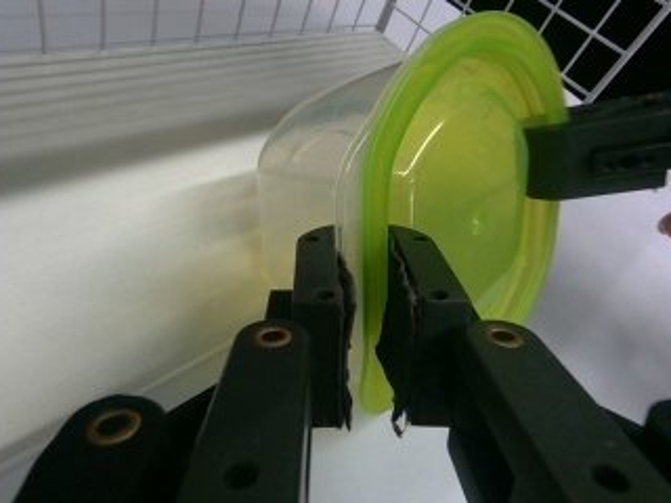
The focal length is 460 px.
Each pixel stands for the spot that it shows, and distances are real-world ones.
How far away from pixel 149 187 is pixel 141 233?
0.075ft

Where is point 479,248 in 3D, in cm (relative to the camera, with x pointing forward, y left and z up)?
(16.1, -5.0, 0.1)

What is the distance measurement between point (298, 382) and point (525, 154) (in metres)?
0.117

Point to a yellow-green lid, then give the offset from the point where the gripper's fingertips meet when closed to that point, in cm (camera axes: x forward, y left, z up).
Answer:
(462,179), offset (2.7, -3.3, 3.0)

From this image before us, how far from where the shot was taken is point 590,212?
0.311m

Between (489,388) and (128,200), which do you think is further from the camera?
(128,200)

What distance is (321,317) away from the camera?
0.078 metres

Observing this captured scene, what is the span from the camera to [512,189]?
15.0 centimetres

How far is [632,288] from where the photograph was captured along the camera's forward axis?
10.72 inches

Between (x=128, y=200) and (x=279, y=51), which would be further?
(x=279, y=51)

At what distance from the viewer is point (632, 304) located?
0.857ft

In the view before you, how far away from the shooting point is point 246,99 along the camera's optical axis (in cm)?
22.8

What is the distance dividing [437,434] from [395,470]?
2.3 centimetres

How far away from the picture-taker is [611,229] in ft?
1.010

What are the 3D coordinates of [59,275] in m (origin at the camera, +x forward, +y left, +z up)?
(0.137, 0.085, -0.007)

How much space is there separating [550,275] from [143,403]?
239 millimetres

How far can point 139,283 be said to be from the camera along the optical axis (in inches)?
5.71

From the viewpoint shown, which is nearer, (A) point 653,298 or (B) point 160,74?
(B) point 160,74
